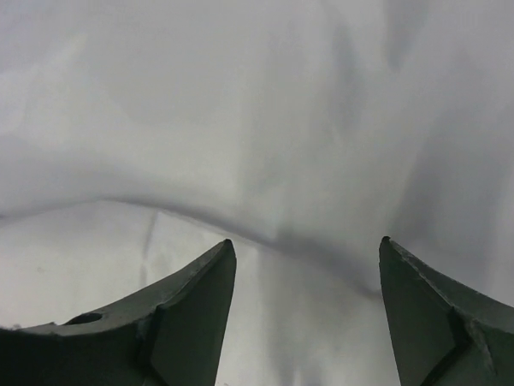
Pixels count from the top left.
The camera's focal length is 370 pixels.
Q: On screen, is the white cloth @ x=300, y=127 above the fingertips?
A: Yes.
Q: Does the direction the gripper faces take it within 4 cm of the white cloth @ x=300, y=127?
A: Yes.
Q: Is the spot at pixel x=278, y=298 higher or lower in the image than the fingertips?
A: Lower.
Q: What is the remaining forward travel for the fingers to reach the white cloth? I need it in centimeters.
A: 5.3
